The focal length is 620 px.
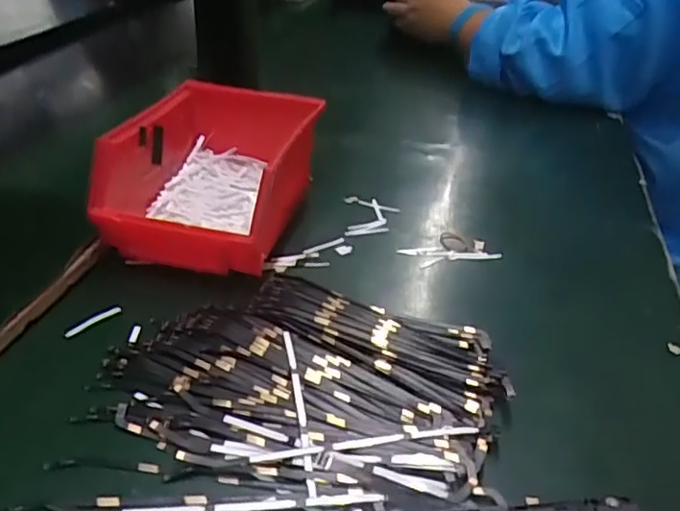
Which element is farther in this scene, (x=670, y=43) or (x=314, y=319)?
(x=670, y=43)

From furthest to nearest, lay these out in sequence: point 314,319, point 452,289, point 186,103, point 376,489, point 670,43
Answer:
point 670,43, point 186,103, point 452,289, point 314,319, point 376,489

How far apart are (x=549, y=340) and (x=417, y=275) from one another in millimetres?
89

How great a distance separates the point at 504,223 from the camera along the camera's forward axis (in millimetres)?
470

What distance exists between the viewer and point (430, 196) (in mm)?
493

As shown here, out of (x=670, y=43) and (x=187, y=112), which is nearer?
(x=187, y=112)

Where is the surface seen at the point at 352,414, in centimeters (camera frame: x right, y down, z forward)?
(0.6, 7.4, 28.7)

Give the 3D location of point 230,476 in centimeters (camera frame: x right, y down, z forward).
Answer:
(-4.6, 9.3, 25.9)

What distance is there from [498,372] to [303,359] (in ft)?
0.325

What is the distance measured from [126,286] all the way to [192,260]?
0.046 m

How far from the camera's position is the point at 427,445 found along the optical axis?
10.69 inches

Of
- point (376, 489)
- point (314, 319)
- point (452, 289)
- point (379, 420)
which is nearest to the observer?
point (376, 489)

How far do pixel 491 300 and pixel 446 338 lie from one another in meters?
0.054

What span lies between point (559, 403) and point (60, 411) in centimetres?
23.8

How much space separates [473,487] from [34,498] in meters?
0.176

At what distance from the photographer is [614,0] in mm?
601

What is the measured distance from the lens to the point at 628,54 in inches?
24.37

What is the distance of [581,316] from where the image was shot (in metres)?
0.378

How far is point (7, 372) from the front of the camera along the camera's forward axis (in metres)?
0.301

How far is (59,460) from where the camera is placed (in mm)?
261

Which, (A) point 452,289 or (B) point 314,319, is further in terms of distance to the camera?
(A) point 452,289

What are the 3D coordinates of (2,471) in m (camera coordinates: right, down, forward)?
(-0.140, 0.090, 0.257)

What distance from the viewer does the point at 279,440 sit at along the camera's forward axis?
0.274 metres
